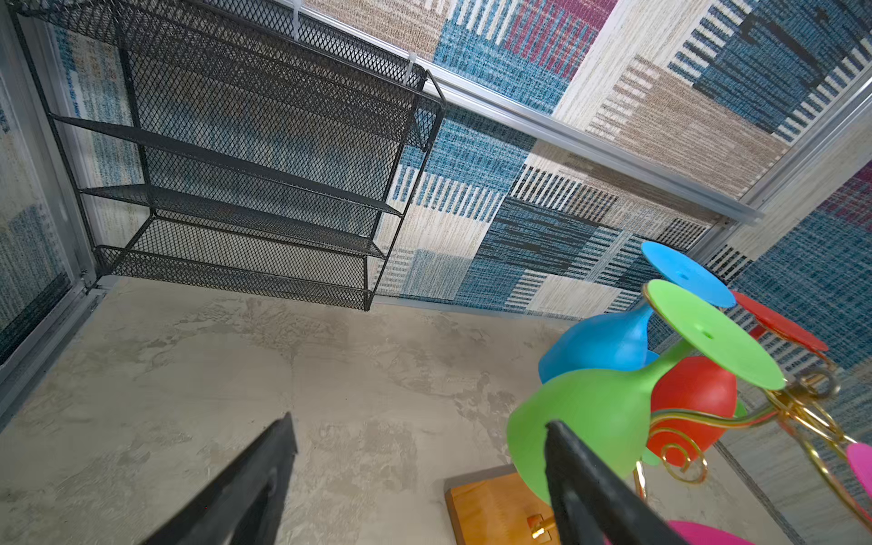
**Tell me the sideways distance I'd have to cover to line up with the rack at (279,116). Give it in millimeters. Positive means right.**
-184

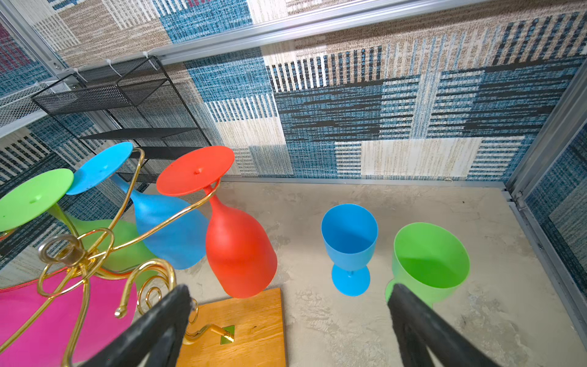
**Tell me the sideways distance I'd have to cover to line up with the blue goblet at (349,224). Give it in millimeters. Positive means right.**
+106

